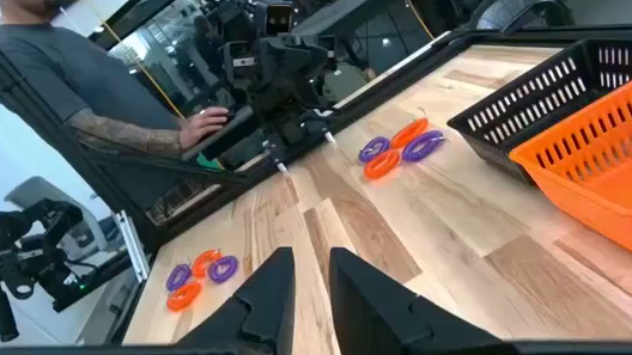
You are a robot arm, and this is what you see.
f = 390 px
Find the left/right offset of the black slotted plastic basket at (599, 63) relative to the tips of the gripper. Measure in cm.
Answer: right by 29.7
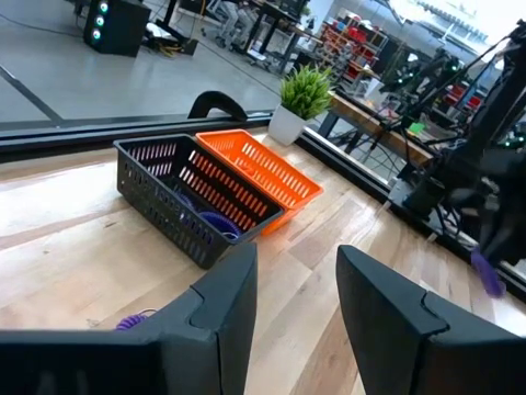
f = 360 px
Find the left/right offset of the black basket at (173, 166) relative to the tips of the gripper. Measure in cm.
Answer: left by 13.0
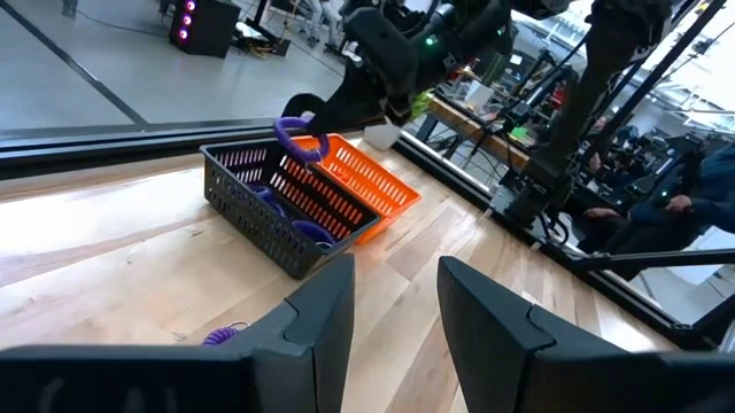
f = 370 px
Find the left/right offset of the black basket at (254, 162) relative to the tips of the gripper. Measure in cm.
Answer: left by 13.8
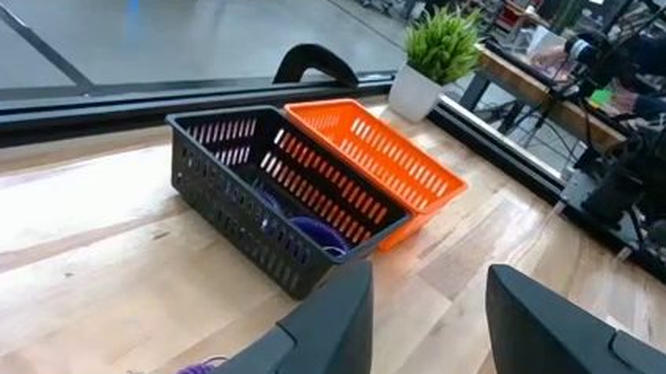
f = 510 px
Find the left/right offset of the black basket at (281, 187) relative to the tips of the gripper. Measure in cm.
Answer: left by 10.7
